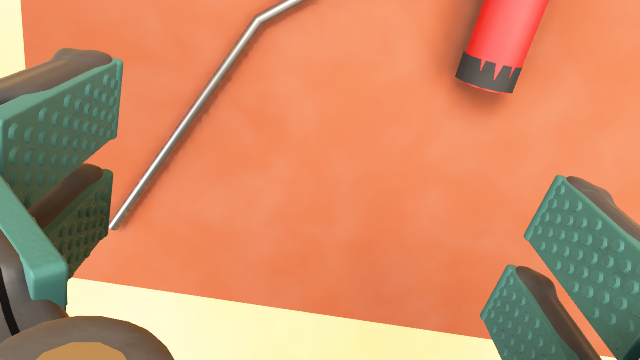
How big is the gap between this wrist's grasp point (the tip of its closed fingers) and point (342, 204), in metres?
0.213

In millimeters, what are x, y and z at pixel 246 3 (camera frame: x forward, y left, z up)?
(291, 45, 109)

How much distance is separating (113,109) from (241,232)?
0.244m

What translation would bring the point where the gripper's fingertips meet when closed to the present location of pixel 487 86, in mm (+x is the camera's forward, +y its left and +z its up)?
(143, -95, 60)

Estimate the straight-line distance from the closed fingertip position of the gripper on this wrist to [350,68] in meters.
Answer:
0.193

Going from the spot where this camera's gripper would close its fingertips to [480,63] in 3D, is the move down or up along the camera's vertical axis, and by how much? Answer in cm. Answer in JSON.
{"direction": "up", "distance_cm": 7.3}

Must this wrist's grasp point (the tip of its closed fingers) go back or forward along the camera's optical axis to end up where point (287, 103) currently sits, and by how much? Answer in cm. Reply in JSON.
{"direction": "forward", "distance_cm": 18.5}

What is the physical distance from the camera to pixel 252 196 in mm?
340

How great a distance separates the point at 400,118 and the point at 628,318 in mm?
234

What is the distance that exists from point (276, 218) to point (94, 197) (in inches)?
9.16

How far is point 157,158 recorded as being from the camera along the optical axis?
0.322 m

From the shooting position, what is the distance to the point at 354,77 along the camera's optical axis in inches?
12.07

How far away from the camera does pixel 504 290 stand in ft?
0.443

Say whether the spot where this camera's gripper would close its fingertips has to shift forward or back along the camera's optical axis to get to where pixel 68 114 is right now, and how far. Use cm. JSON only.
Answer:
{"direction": "back", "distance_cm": 3.8}

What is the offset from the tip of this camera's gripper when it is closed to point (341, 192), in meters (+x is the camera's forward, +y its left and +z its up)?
(0.208, -0.014, -0.002)

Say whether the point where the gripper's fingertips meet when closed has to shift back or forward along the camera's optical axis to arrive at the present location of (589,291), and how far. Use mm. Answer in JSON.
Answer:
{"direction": "back", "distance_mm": 26}

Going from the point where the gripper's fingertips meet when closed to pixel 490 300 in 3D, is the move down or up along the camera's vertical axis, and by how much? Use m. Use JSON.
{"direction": "down", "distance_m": 0.029}

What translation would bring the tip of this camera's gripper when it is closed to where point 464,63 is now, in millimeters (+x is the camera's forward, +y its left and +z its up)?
(150, -84, 75)

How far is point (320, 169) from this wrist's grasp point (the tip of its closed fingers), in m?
0.202

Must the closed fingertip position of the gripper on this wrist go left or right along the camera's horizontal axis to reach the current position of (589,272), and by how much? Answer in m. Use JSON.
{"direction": "right", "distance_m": 0.059}
